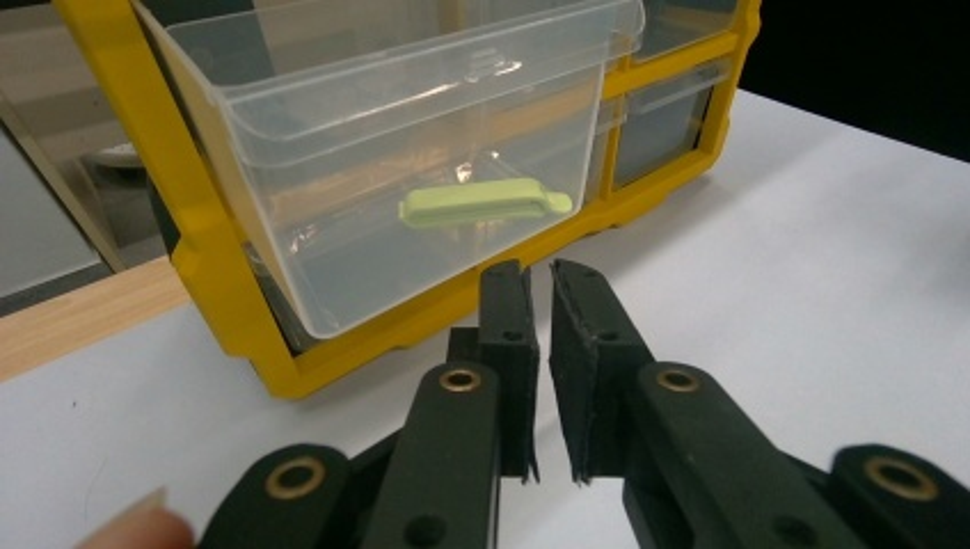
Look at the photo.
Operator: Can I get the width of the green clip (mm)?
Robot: 12
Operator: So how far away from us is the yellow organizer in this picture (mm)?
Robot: 336
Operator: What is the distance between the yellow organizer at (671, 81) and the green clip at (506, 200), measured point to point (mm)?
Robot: 234
